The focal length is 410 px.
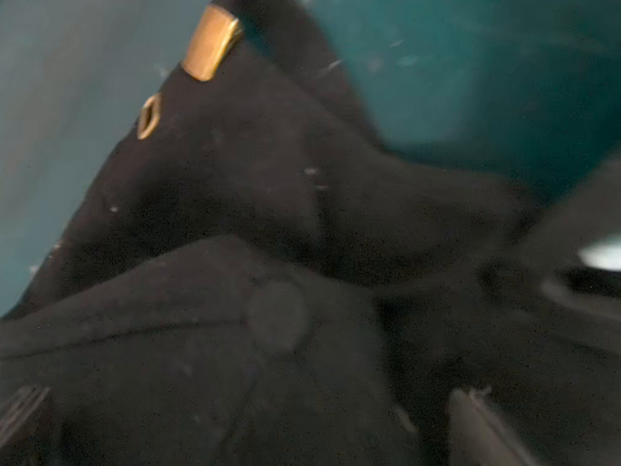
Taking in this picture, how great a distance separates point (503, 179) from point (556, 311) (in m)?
0.034

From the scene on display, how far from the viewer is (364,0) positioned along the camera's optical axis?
12.3 centimetres

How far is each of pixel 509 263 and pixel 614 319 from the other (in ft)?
0.073

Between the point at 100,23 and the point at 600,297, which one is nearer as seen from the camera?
the point at 600,297

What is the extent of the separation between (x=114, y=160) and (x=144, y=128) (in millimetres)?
16

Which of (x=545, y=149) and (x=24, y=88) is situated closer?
(x=545, y=149)

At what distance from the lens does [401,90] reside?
0.127 metres

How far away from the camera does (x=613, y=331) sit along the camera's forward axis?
0.104m

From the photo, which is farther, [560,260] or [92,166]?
[92,166]

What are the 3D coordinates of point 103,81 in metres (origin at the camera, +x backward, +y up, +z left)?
(-0.149, 0.057, 0.083)

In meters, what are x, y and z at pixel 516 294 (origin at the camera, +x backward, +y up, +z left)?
(-0.117, -0.014, -0.052)

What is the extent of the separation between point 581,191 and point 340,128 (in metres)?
0.061

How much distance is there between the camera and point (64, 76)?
0.152m

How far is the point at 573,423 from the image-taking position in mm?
120

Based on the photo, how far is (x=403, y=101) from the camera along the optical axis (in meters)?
0.128

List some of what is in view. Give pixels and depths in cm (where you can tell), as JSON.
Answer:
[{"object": "cap", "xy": [242, 207]}, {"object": "brass buckle", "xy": [210, 43], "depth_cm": 12.6}]

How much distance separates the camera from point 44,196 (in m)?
0.167

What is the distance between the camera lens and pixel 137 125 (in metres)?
0.140
